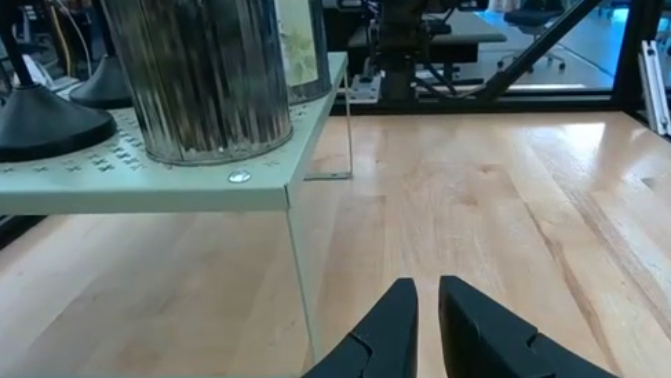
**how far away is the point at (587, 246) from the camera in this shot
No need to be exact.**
36 centimetres

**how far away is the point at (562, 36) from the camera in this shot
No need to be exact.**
66 centimetres

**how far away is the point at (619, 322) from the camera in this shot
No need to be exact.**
28 centimetres

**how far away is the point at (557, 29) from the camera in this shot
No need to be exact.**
66 centimetres

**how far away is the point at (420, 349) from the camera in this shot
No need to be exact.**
28 centimetres

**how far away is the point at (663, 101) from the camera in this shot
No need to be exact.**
61 centimetres

